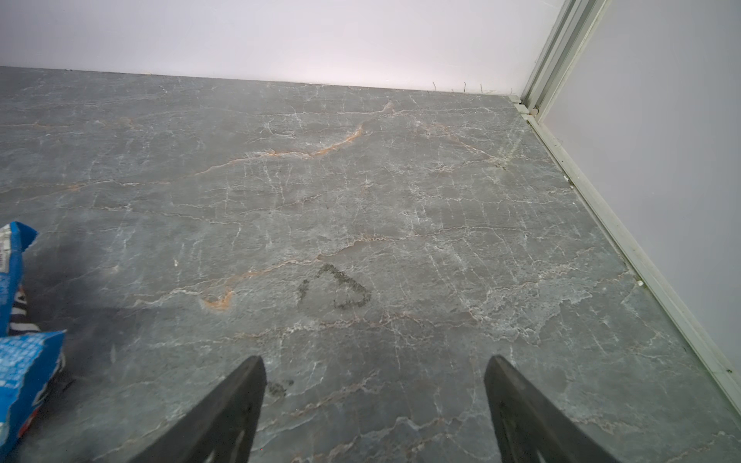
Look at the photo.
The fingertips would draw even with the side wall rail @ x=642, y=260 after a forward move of 12.2 centimeters.
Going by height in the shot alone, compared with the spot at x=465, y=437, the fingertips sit higher.
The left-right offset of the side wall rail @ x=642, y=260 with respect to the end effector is 22.5 centimeters to the right.
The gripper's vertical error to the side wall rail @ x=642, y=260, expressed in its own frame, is 3.5 centimeters down.
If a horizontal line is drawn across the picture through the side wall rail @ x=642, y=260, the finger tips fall below it.
